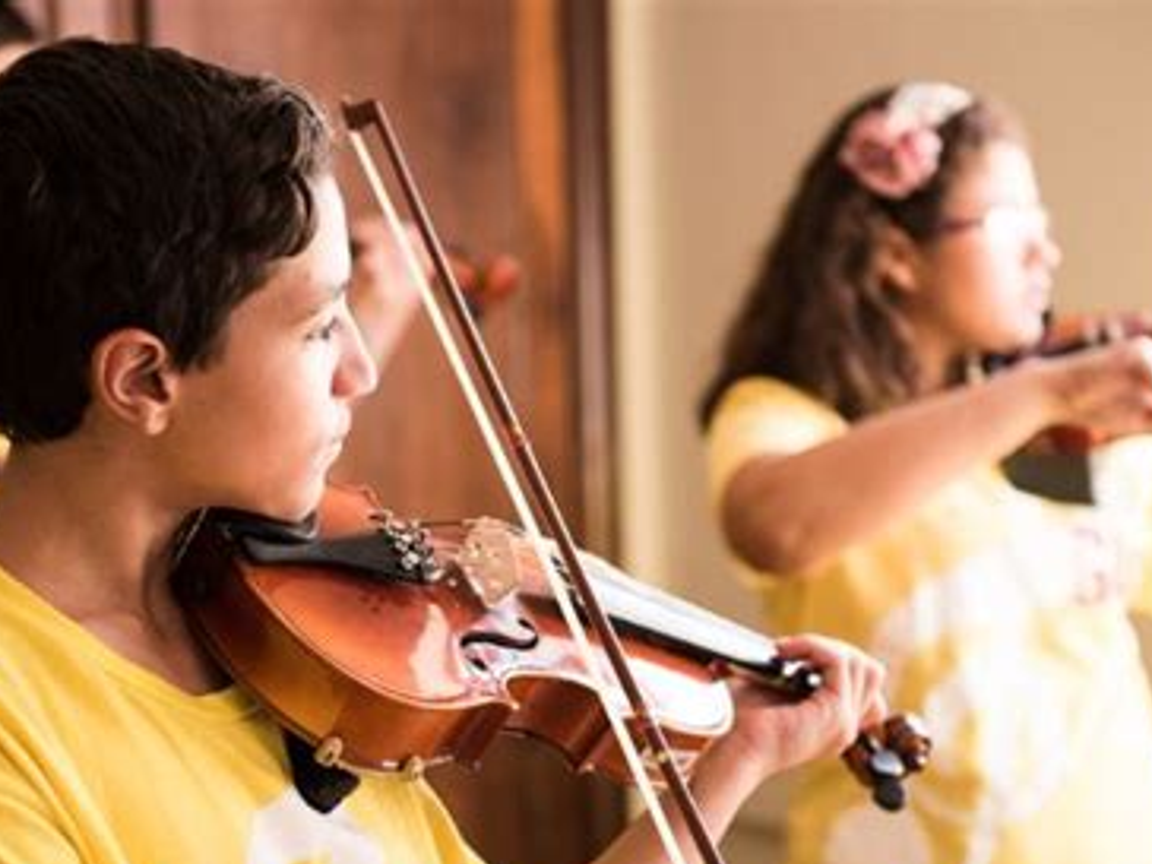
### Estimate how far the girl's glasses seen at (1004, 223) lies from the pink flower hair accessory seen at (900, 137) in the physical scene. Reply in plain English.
It comes to 0.10 metres.

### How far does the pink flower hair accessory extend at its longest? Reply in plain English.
I'd guess 0.10 metres.

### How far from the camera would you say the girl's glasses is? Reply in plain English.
Somewhere near 2.59 metres.

